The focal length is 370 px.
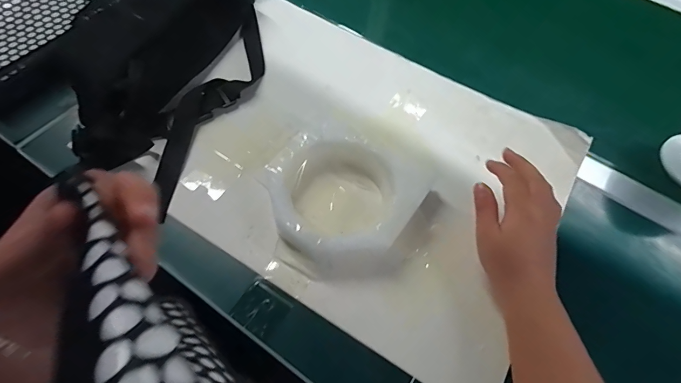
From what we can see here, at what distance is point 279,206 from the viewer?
14.52 inches

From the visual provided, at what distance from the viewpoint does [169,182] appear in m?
0.396

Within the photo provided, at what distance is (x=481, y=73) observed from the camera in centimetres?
101.8

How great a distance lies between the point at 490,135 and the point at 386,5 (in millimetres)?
673

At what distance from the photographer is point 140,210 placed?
0.166 meters

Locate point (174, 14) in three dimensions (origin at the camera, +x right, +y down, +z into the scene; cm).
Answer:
(-19.2, -20.5, 43.3)

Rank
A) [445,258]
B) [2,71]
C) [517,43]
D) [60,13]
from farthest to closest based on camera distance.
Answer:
[517,43]
[60,13]
[2,71]
[445,258]

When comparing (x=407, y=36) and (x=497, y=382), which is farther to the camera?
(x=407, y=36)

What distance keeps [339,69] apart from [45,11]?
14.62 inches

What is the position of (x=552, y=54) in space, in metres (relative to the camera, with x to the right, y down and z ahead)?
(0.519, -0.334, 0.913)

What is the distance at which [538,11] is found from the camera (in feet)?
2.900

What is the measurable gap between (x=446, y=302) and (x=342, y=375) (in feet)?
0.388

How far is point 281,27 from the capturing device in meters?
0.523

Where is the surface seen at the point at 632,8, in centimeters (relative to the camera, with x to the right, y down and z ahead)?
(61.9, -38.7, 79.2)

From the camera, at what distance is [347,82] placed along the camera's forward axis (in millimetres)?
490

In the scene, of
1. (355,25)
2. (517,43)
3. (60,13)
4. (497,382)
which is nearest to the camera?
(497,382)

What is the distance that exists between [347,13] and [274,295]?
92.0 centimetres

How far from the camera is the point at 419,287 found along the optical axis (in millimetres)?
364

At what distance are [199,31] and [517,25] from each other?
0.799 meters

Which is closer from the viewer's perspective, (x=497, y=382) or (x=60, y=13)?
(x=497, y=382)

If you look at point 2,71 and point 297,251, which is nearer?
point 297,251

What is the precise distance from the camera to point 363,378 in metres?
0.325

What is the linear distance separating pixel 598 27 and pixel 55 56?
1.020 m
